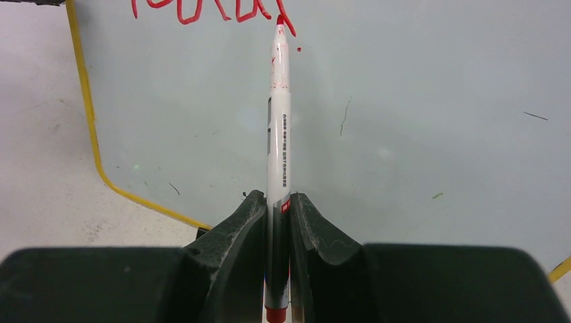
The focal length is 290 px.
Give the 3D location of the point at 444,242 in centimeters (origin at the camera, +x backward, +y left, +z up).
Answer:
(-19.6, -10.9, -5.5)

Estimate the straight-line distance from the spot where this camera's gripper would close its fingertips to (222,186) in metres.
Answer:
0.09

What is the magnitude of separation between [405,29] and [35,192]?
13.83 inches

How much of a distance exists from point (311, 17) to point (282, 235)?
106mm

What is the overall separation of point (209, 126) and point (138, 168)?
8.7cm

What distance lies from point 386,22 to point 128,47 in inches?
6.04

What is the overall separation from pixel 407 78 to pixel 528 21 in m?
0.05

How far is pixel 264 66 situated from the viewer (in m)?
0.17

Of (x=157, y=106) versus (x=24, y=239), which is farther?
(x=24, y=239)

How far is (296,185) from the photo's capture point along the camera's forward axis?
20.4cm

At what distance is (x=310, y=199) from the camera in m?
0.21

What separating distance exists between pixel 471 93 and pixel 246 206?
0.12 meters

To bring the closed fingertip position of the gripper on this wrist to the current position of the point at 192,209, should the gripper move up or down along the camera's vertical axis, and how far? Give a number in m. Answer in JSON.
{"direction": "down", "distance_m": 0.023}

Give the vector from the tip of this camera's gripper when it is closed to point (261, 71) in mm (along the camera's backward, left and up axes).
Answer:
(-18, 9, 69)

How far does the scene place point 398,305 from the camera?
2.8 cm

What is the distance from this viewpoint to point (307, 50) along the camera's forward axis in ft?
0.51

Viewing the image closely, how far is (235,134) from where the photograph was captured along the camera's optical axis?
19.6 cm

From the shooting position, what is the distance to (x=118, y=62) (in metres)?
0.19

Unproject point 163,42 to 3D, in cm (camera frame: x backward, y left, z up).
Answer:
(-17.4, 7.2, 7.1)

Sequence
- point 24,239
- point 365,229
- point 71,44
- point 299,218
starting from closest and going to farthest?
point 299,218 → point 365,229 → point 24,239 → point 71,44

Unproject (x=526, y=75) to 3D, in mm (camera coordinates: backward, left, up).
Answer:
(-134, -112, 40)

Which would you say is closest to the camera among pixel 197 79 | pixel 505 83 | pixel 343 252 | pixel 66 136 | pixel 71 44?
pixel 343 252

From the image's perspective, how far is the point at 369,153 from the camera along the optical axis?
17.6 cm

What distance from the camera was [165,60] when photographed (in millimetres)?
180

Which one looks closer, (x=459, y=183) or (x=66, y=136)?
(x=459, y=183)

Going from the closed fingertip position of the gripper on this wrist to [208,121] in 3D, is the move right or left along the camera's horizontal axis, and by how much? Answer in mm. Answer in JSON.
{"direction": "left", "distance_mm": 47}

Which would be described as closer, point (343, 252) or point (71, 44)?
point (343, 252)
